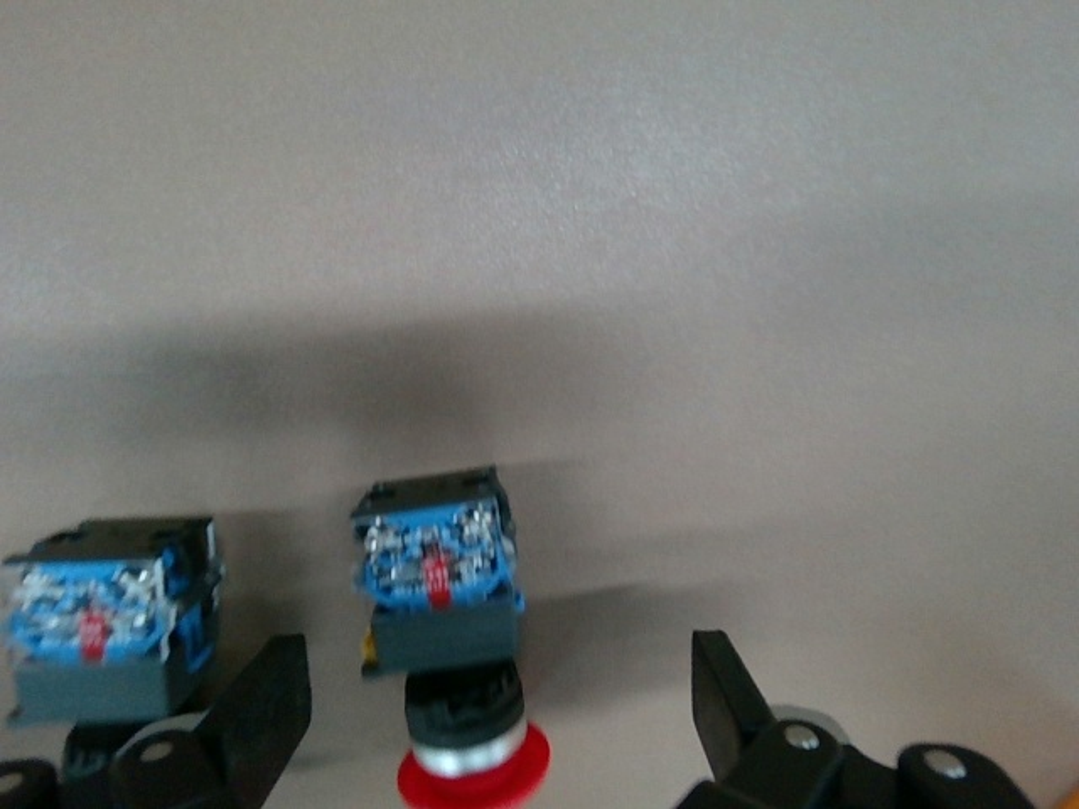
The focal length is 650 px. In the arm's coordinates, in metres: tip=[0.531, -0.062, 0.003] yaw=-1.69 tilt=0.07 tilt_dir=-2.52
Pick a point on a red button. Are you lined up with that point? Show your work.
Red button: at (456, 691)
Where the gripper would land: (500, 644)
Offset right in the picture ≈ -0.010 m
Offset up in the picture ≈ -0.006 m
Picture right, in the arm's axes = (cos(yaw), sin(yaw)) = (cos(-1.69), sin(-1.69)) = (-0.119, -0.993)
Picture up, in the arm's axes = (-sin(yaw), cos(yaw)) = (0.993, -0.119)
Move = offset right × picture right + offset up × picture up = -0.010 × (-0.119, -0.993) + (-0.006) × (0.993, -0.119) = (-0.005, 0.011) m
Target = tip + move = (0.531, -0.062) + (-0.005, 0.011) = (0.526, -0.051) m
Length of the move = √((-0.005)² + 0.011²) = 0.012 m
Lined up (within 0.02 m)? 0.012 < 0.02, so yes
